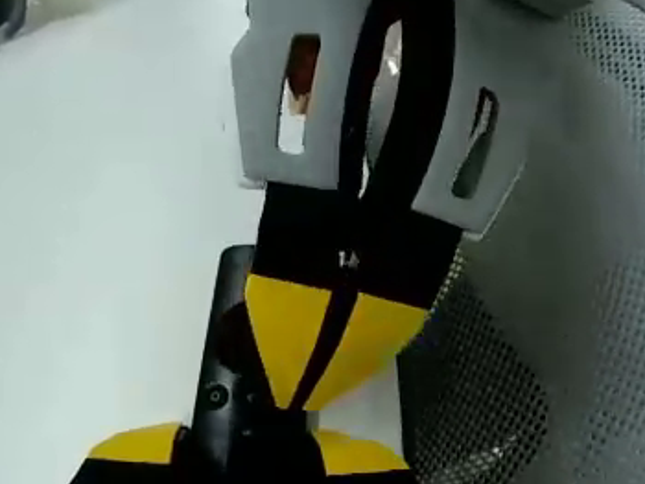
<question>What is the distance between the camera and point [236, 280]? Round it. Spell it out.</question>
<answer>Fifteen centimetres.</answer>
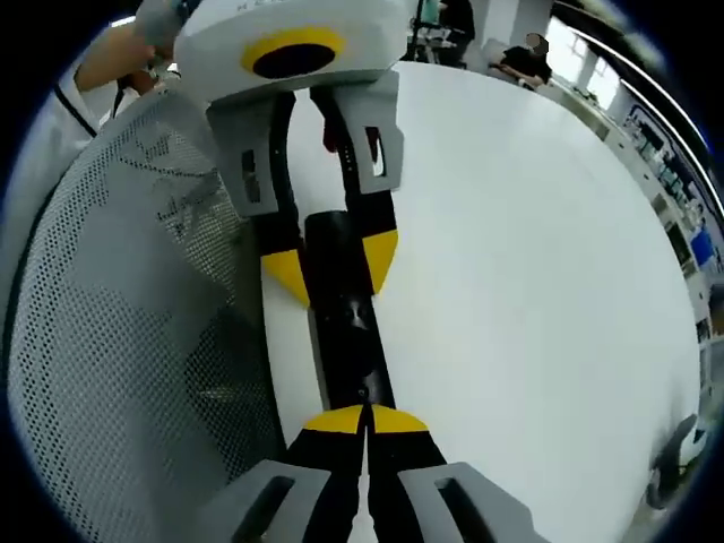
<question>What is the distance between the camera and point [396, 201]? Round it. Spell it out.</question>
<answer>Twenty centimetres.</answer>
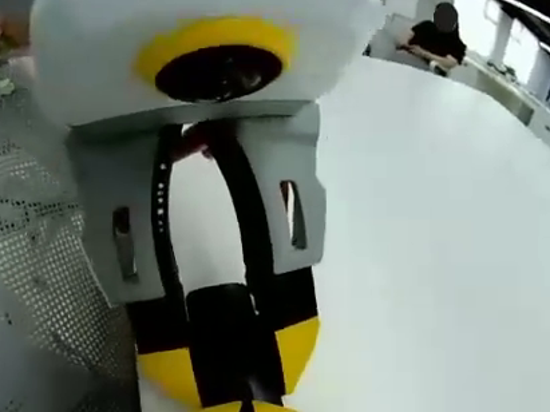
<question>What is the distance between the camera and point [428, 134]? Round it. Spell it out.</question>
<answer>Thirty-seven centimetres.</answer>
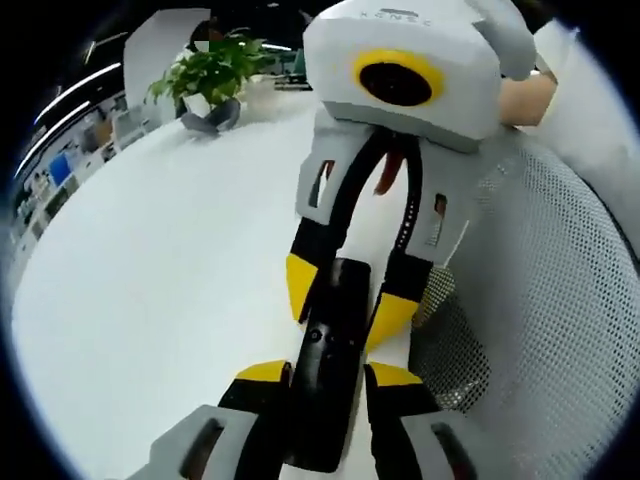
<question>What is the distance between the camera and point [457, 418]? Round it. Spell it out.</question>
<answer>Five centimetres.</answer>
